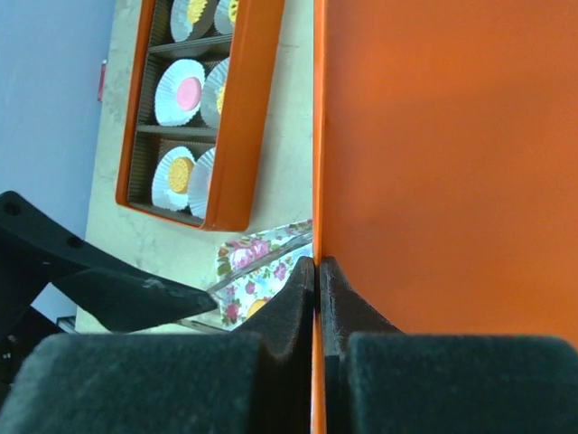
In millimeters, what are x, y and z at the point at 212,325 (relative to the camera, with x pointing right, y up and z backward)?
(-94, -135, -493)

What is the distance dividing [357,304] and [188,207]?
0.43 metres

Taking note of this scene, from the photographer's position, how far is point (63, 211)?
740mm

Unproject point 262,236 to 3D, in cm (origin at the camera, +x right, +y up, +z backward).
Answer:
(-2.8, -2.1, -42.9)

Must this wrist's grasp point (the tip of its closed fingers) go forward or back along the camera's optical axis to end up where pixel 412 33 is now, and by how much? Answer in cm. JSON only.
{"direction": "back", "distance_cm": 2.3}

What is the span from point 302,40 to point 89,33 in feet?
1.61

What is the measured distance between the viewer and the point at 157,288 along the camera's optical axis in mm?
210

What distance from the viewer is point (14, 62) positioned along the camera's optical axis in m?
0.65

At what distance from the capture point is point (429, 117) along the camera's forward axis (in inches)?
5.35

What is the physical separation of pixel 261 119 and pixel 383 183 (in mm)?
327

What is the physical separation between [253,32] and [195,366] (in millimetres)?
438

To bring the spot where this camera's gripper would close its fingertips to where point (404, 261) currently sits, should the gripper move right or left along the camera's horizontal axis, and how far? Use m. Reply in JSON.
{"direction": "right", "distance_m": 0.035}

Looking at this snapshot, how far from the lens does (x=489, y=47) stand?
0.422 ft

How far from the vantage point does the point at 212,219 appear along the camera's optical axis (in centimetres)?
42.1

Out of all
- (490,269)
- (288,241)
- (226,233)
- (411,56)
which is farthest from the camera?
(226,233)

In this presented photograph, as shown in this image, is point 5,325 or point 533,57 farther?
point 5,325

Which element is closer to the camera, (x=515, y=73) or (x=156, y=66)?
(x=515, y=73)

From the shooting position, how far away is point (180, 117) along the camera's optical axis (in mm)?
533

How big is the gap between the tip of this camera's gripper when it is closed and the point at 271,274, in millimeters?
287

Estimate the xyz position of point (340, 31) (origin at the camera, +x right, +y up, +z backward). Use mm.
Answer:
(16, 59, -123)

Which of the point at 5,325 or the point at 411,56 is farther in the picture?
the point at 5,325

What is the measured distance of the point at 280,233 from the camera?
420 millimetres

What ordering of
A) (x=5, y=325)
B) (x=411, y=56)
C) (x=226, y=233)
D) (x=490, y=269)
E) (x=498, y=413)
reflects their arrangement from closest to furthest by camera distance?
(x=498, y=413) → (x=411, y=56) → (x=490, y=269) → (x=5, y=325) → (x=226, y=233)

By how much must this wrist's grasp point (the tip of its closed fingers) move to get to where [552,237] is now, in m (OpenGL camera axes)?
(0.101, 0.009, -0.008)

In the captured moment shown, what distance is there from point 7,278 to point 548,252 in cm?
25.7

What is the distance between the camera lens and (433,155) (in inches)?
5.55

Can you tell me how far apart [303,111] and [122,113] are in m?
0.38
